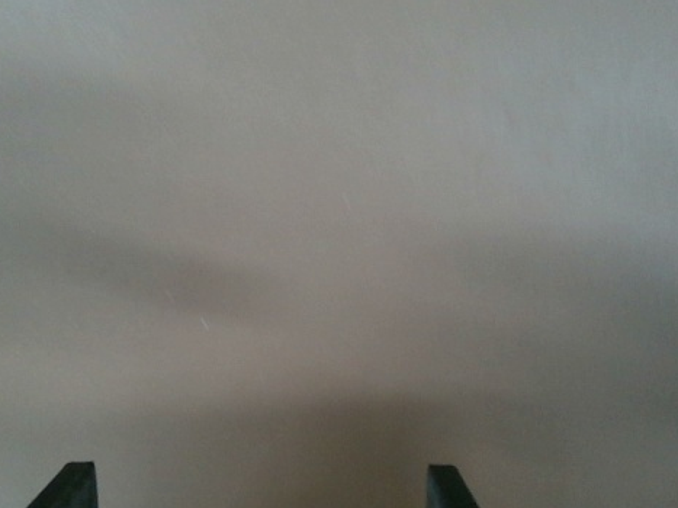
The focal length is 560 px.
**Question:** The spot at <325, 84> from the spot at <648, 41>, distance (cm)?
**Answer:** ~16.3 cm

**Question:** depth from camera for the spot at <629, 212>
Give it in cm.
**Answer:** ~32.0 cm

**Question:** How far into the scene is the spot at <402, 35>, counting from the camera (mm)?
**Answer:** ~293 mm

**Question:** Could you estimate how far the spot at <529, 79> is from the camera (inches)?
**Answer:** ~11.8 in

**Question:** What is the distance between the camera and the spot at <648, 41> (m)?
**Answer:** ~0.298 m

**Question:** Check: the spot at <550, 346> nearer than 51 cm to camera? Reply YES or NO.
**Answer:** YES

